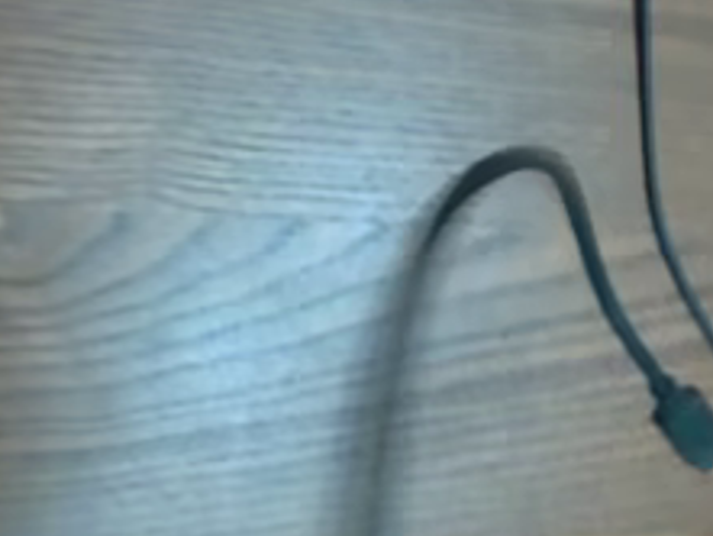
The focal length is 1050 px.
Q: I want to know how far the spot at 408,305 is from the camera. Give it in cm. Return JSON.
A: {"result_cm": 38.9}
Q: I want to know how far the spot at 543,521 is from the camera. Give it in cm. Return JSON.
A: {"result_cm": 40.0}
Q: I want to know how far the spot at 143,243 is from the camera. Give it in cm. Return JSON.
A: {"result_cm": 36.4}
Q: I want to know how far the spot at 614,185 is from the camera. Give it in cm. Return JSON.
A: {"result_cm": 41.5}
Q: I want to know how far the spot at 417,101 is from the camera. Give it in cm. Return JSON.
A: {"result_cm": 39.4}
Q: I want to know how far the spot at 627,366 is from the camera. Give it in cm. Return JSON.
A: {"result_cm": 41.3}
